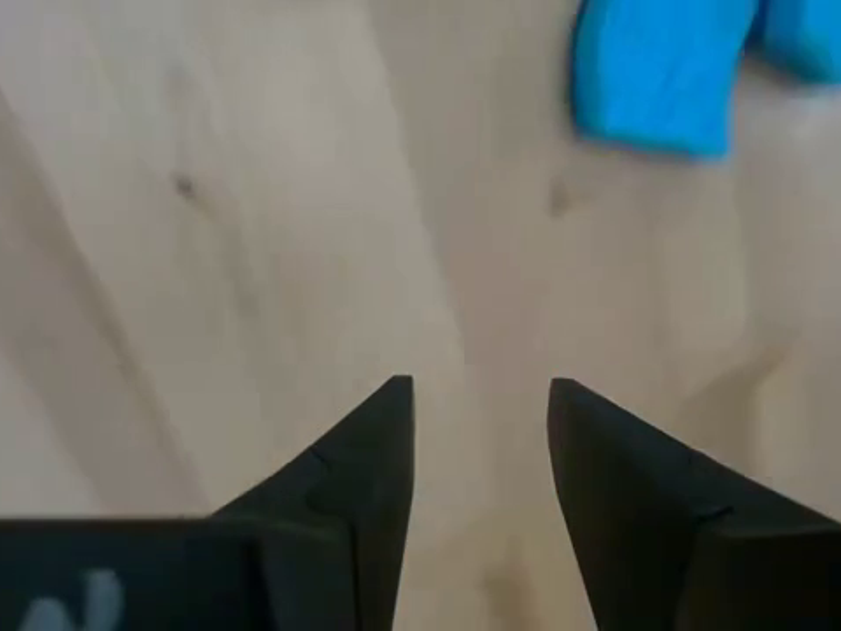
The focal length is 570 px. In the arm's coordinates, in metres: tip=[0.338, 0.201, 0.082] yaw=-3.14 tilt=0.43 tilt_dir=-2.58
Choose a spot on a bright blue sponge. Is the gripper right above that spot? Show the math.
Bright blue sponge: pixel (656, 46)
Where the gripper would land: (381, 341)
Gap right in the image: about 0.088 m
Gap up in the image: about 0.095 m
Image right, in the arm's axes = (cos(yaw), sin(yaw)) = (cos(-3.14), sin(-3.14)) = (-1.000, -0.002)
Image up, in the arm's axes = (-sin(yaw), cos(yaw)) = (0.002, -1.000)
Move = gap right * image right + gap up * image up = 0.088 * (-1.000, -0.002) + 0.095 * (0.002, -1.000) = (-0.088, -0.095) m
Target = tip + move = (0.338, 0.201) + (-0.088, -0.095) = (0.250, 0.106) m
Length of the move = sqrt((-0.088)^2 + (-0.095)^2) = 0.129 m
Lined up (within 0.02 m)? 0.129 >= 0.02, so no
